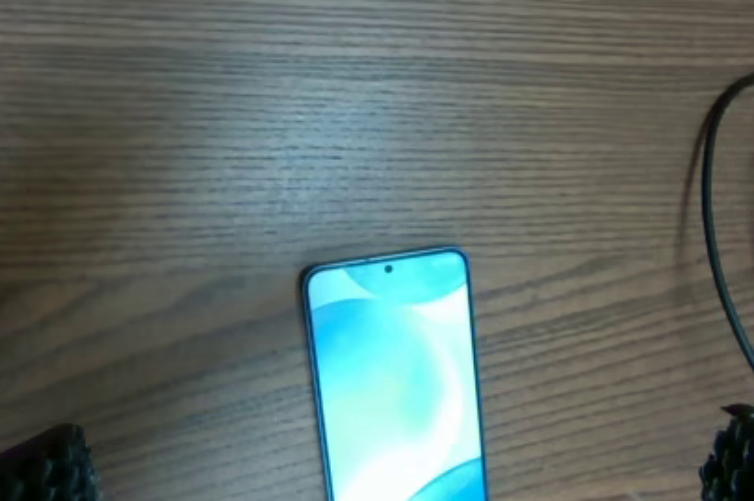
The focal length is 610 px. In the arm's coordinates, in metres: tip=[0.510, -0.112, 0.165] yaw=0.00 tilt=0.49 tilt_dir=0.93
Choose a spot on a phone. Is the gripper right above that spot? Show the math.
Phone: at (389, 307)
Where the gripper would land: (261, 295)
Error right in the image: about 0.054 m
Error up in the image: about -0.006 m
Image right, in the arm's axes = (cos(yaw), sin(yaw)) = (cos(0.00), sin(0.00)) = (1.000, 0.000)
Image up, in the arm's axes = (-sin(yaw), cos(yaw)) = (0.000, 1.000)
Move = error right * image right + error up * image up = 0.054 * (1.000, 0.000) + (-0.006) * (0.000, 1.000) = (0.054, -0.006) m
Target = tip + move = (0.510, -0.112) + (0.054, -0.006) = (0.564, -0.118) m
Length of the move = sqrt(0.054^2 + (-0.006)^2) = 0.054 m
Lined up (within 0.02 m)? 0.054 >= 0.02, so no
